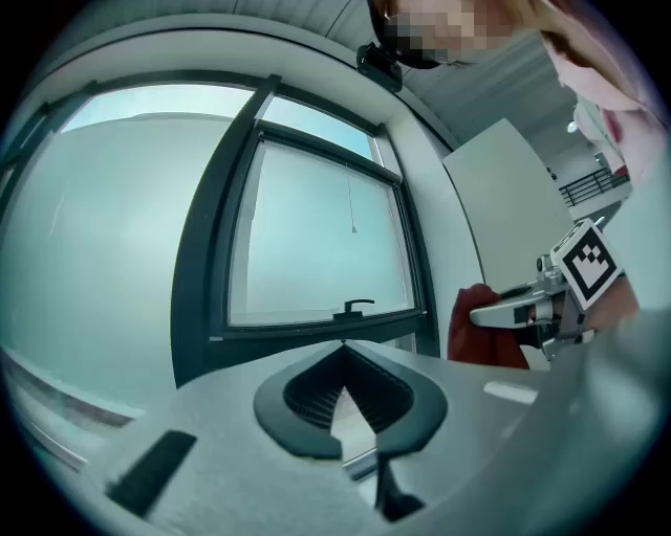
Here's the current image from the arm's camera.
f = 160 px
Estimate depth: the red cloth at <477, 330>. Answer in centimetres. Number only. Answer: 15.7
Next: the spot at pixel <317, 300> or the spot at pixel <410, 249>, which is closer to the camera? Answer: spot at pixel <317, 300>
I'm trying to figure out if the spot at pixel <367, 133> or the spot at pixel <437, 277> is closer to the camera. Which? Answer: spot at pixel <437, 277>
